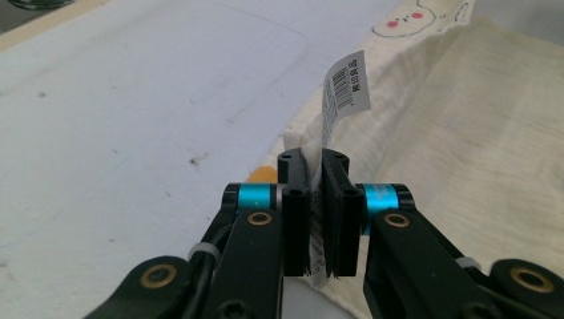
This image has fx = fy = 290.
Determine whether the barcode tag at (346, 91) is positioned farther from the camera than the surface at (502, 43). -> No
